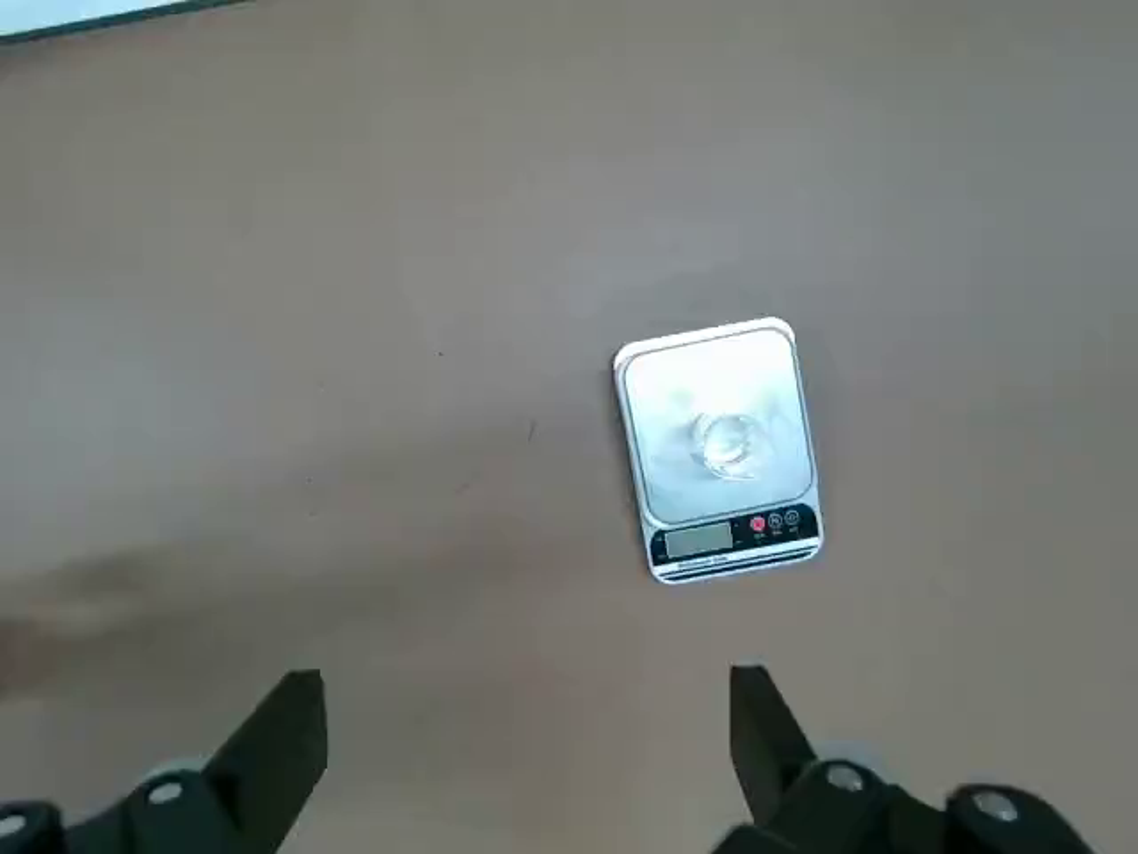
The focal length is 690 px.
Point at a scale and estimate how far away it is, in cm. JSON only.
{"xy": [713, 408], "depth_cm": 54.9}
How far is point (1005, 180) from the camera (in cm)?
55.7
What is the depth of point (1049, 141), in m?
0.554
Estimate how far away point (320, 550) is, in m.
0.590
